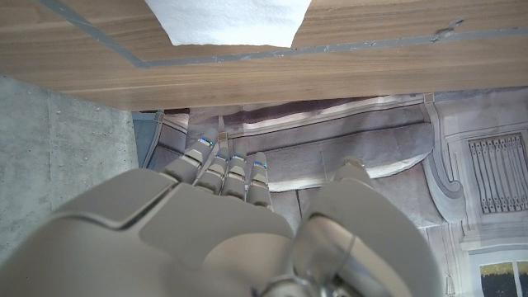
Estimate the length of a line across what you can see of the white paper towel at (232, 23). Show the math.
Actual size ~ 15.1 cm
Opposite edges: (161, 23), (300, 23)
Size in pixels = 300 - 161 = 139 px
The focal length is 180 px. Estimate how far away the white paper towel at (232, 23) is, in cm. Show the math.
Distance from the camera = focal length * actual size / size in pixels = 180 * 15.1 / 139 = 19.6 cm
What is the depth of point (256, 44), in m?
0.25
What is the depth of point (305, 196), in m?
0.57
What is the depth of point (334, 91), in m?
0.47
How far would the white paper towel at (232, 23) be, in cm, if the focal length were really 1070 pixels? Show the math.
Distance from the camera = focal length * actual size / size in pixels = 1070 * 15.1 / 139 = 116.2 cm
